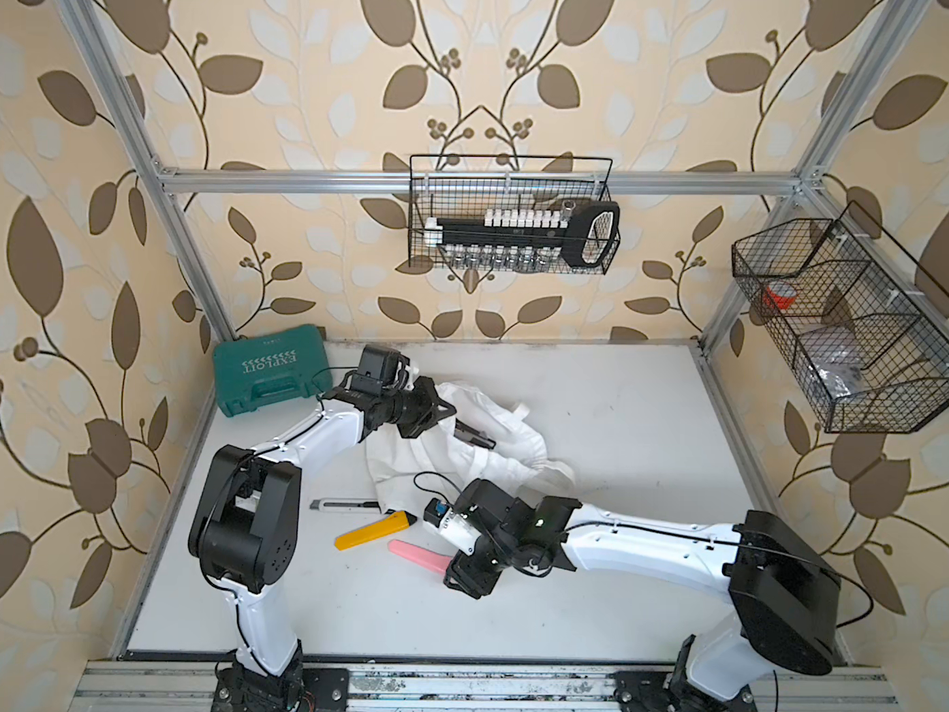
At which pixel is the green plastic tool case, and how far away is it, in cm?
(282, 365), 111.9 cm
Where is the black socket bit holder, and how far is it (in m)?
(500, 240), 0.873 m
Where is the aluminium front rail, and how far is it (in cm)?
(783, 704), 72.5 cm
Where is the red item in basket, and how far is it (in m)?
(776, 293), 0.891 m
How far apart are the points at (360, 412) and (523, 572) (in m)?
0.328
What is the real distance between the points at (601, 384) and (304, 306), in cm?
72.4
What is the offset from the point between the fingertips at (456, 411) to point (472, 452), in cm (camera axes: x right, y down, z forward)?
2.6, 6.9, -6.1
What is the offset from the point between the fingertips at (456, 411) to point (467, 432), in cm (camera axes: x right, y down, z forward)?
2.6, 4.5, 8.3
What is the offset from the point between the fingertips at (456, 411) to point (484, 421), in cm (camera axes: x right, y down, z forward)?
6.0, 2.3, 8.5
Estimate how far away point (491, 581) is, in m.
0.728
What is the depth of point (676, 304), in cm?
118.5
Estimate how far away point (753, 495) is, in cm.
99.0
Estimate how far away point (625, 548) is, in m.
0.539
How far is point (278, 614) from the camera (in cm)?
61.0
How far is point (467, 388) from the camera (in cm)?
91.9
